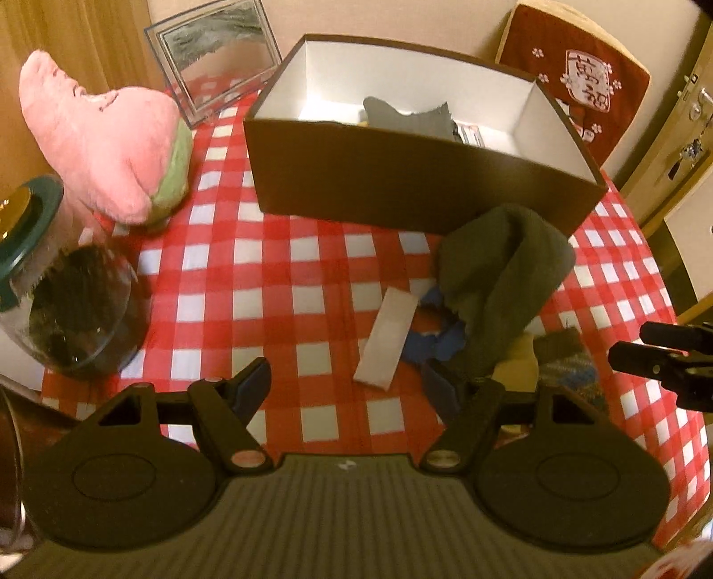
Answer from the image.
Need to know the nearer one: the surface at (166, 254) or the surface at (146, 60).
The surface at (166, 254)

Is the surface at (290, 46) less than 300 millimeters away from where the picture was taken?
No

Which of these two is further from the camera: the surface at (481, 273), the surface at (448, 77)?
The surface at (448, 77)

What is the true 3D distance from the surface at (558, 310) to the surface at (146, 60)? Report lengths in millimeters.
732 millimeters

